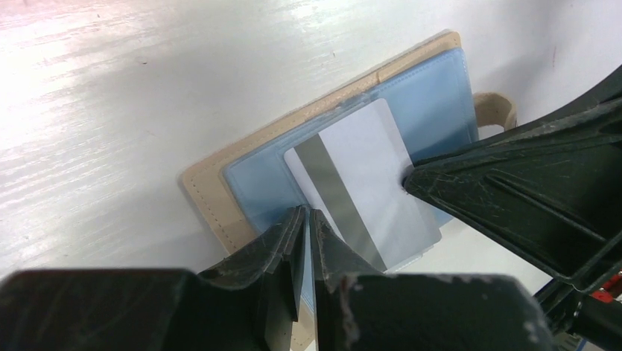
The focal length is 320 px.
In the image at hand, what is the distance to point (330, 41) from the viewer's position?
0.141 m

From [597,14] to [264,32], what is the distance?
0.254m

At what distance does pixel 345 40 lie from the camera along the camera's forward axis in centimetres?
14.5

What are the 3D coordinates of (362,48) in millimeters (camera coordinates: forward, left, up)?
(150, -24, 59)

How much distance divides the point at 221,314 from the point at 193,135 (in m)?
0.092

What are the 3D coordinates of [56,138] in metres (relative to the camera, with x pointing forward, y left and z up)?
(0.106, 0.083, 0.012)

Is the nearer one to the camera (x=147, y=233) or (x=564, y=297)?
(x=147, y=233)

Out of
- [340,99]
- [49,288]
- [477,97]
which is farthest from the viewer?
[477,97]

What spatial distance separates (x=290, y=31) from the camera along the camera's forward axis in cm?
13.3

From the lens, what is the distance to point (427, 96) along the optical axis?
16.7cm

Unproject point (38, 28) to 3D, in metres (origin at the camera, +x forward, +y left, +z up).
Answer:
(0.098, 0.082, 0.044)

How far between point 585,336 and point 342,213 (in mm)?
331

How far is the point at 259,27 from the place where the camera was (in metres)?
0.127

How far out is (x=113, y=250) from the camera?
0.397 feet

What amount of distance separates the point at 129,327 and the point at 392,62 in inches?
6.19

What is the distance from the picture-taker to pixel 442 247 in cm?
21.2

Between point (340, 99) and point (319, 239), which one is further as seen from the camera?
point (340, 99)

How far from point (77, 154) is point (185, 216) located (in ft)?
0.139

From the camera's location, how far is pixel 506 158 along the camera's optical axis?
0.439 feet

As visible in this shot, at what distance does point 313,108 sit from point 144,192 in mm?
77

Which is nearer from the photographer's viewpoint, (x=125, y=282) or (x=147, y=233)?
(x=125, y=282)

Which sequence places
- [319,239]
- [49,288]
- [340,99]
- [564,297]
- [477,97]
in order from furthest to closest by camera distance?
[564,297] → [477,97] → [340,99] → [319,239] → [49,288]

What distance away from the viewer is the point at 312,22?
136 millimetres
